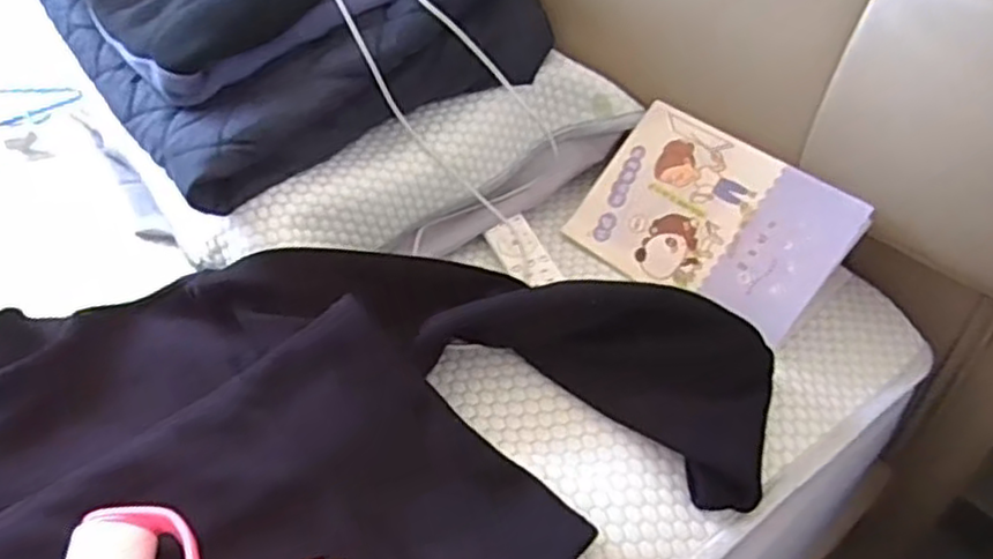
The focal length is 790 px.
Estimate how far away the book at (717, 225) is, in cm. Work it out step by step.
Endpoints: (603, 169), (826, 280)
Actual span ≈ 19.9 cm
Span in the image = √((826 − 603)² + (280 − 169)²) = 249 px
Depth = focal length × actual span / span in the image = 790 × 19.9 / 249 = 63.1 cm
